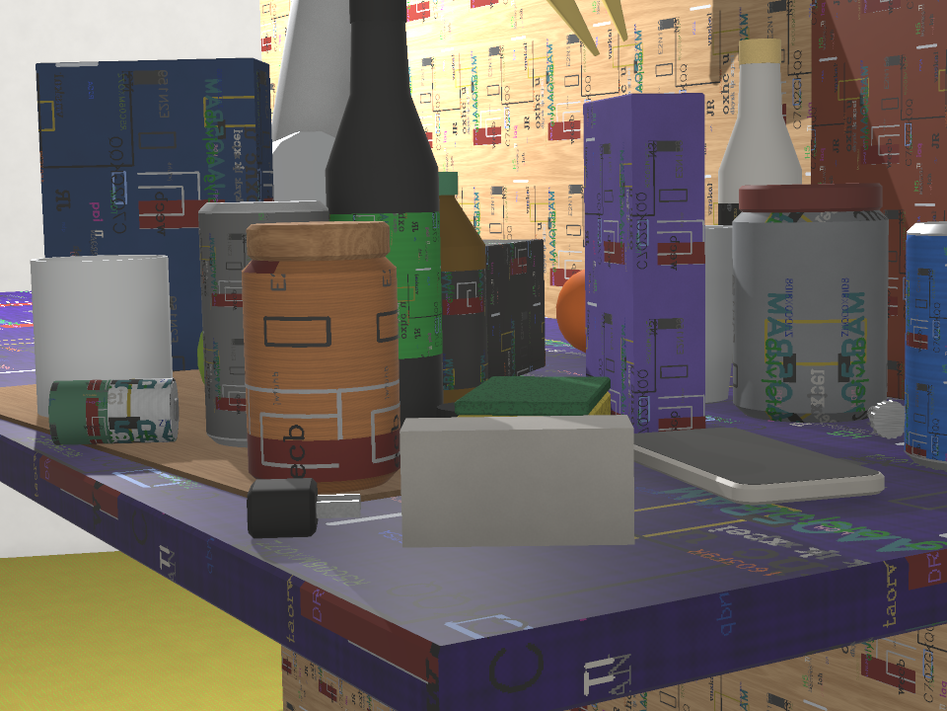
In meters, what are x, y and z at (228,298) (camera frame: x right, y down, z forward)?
(-0.121, -0.028, 0.775)

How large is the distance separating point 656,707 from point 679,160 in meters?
0.925

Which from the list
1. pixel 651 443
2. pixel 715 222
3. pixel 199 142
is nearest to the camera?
pixel 651 443

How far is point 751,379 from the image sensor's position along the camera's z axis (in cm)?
86.0

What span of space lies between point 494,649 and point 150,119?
2.446 feet

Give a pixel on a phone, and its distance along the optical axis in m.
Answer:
[752, 466], 0.661 m

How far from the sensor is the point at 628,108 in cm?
78.7

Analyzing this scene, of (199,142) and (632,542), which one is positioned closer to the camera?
(632,542)

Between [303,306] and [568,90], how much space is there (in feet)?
3.429

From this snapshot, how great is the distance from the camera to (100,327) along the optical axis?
0.890m

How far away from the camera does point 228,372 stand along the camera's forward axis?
0.780 metres

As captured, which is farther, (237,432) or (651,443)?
(237,432)

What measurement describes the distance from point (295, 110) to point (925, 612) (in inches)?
35.97

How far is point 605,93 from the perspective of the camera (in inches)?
62.69

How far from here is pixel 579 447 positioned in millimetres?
566

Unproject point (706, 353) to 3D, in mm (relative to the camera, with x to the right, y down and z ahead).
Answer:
(138, -1, 927)

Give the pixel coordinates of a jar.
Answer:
(810, 301)

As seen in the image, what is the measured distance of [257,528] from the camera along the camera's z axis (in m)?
0.585

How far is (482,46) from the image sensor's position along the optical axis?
178.6 cm
